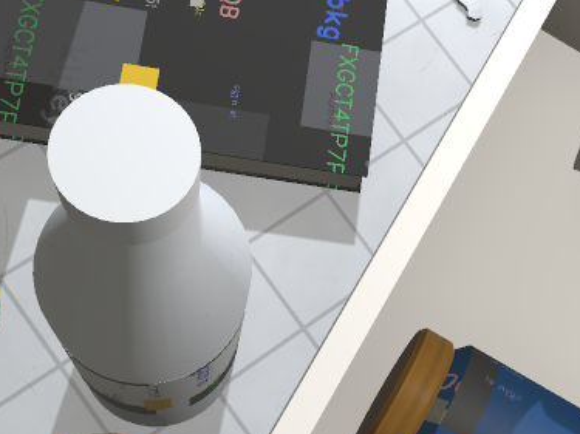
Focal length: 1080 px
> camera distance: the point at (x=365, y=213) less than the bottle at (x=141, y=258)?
No.
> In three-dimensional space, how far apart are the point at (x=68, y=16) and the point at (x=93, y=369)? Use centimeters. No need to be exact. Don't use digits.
Nineteen centimetres.
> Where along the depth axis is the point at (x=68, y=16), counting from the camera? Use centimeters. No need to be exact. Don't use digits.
Forty-six centimetres.
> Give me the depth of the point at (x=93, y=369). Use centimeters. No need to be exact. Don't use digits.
Thirty-two centimetres.
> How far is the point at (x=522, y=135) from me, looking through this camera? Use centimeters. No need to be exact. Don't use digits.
Forty-eight centimetres.
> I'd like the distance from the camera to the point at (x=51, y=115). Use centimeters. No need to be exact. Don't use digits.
Forty-five centimetres.
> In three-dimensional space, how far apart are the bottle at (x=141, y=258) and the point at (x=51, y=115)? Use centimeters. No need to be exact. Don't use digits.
Twenty-one centimetres.
